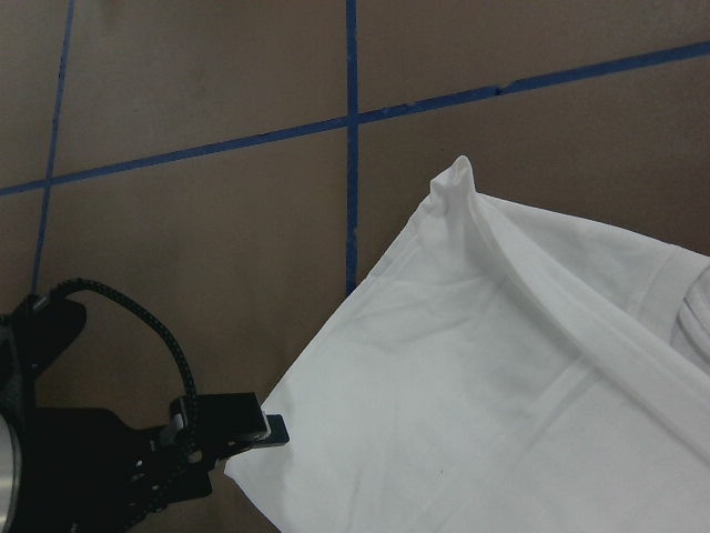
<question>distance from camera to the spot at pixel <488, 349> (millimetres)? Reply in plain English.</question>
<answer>Measured from the camera, the spot at pixel <488, 349> is 371mm away.</answer>
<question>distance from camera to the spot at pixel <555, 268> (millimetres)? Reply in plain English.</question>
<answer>Measured from the camera, the spot at pixel <555, 268> is 363mm away.</answer>
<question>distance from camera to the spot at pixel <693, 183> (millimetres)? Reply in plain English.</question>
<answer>Measured from the camera, the spot at pixel <693, 183> is 342mm away.</answer>
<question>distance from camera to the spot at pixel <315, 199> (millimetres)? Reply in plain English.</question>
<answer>Measured from the camera, the spot at pixel <315, 199> is 456mm away.</answer>
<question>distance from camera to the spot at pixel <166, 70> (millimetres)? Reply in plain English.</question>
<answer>Measured from the camera, the spot at pixel <166, 70> is 564mm away.</answer>
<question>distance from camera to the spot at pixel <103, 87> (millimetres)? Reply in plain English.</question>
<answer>Measured from the camera, the spot at pixel <103, 87> is 602mm away.</answer>
